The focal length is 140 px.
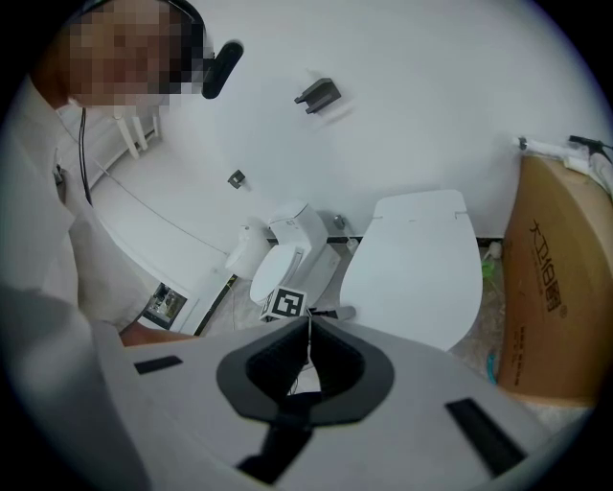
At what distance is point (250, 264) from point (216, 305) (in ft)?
3.910

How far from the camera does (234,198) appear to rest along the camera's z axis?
1779 millimetres

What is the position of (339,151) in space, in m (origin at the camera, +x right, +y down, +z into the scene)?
(0.155, -0.521, 0.692)

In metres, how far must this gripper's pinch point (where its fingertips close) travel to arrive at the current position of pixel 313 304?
1.094

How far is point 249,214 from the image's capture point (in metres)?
1.924

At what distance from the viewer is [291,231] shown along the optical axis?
3.306 feet

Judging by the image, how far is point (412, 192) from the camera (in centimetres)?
66.0

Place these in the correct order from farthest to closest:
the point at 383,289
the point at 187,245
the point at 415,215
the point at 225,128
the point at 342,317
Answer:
the point at 187,245 > the point at 225,128 > the point at 415,215 > the point at 383,289 > the point at 342,317

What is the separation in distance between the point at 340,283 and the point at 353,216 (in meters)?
0.529

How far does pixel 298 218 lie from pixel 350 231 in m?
0.510

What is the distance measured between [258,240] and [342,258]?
42.23 inches

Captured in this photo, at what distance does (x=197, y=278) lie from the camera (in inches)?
76.12

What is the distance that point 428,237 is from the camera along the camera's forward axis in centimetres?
42.9

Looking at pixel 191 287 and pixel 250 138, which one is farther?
pixel 191 287

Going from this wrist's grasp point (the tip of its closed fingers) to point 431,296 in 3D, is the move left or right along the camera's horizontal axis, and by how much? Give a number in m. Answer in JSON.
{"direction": "right", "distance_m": 0.345}

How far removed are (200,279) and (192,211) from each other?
108.2 cm

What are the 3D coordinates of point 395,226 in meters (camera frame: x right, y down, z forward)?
(0.346, -0.085, 0.544)

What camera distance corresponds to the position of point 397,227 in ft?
1.749

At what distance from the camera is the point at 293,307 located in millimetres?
253

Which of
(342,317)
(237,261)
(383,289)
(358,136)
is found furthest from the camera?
(237,261)

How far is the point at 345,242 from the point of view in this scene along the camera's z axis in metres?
1.361

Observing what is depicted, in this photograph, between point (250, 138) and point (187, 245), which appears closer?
point (250, 138)

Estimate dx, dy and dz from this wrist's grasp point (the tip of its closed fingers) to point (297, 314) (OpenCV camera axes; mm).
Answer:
(-17, 67, 140)

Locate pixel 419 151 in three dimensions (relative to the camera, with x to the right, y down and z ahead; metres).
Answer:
(0.485, -0.428, 0.490)

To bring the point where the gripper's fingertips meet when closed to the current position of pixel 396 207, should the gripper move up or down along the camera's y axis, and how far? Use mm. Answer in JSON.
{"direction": "up", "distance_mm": 236}

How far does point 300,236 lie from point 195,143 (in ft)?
5.314
